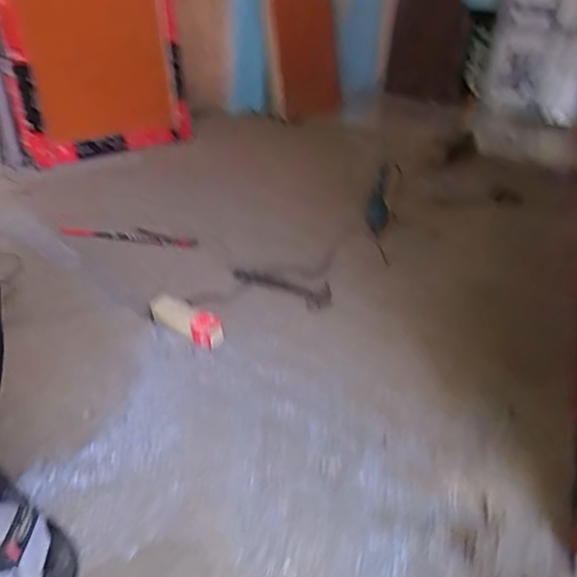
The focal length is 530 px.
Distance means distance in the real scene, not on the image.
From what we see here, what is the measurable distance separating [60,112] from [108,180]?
53.5 centimetres

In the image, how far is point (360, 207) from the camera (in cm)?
157.6

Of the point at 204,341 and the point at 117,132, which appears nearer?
the point at 204,341

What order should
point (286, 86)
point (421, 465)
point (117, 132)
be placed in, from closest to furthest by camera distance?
point (421, 465)
point (117, 132)
point (286, 86)

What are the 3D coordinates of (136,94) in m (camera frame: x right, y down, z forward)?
(-0.588, -0.752, 2.063)

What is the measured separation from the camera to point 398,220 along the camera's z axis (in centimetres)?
162.7

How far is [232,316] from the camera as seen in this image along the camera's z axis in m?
1.055

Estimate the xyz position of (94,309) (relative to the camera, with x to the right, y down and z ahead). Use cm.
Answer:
(-36.0, 3.9, 98.5)

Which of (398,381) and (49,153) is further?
(49,153)

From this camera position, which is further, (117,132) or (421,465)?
(117,132)

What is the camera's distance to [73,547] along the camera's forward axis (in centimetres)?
62.4

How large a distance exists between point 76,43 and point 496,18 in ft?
5.488

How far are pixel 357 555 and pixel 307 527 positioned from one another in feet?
0.239

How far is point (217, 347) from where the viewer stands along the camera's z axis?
101.5 centimetres

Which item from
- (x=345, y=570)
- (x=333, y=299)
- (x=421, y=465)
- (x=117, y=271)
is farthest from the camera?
(x=117, y=271)

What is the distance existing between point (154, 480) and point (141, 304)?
1.448 feet

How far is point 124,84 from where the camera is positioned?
2061mm

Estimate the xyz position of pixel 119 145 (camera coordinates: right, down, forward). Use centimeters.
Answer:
(-63.8, -53.8, 200.3)

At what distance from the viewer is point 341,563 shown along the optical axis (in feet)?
2.110

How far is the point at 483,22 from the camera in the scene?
2.296 metres

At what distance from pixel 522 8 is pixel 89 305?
1896 mm

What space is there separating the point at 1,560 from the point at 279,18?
2402mm

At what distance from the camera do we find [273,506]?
2.344 feet
